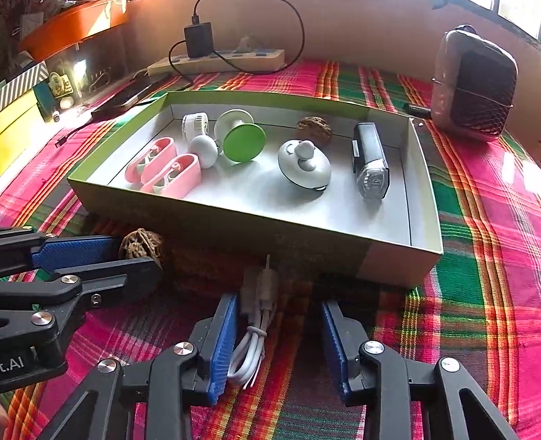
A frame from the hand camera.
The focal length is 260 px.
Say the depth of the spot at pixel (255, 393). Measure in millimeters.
About 98mm
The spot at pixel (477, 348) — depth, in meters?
About 0.098m
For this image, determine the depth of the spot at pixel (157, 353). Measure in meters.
About 0.109m
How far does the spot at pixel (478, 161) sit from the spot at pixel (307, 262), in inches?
About 9.7in
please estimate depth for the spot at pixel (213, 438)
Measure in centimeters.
About 8.2cm
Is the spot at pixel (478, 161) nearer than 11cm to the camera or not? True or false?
False
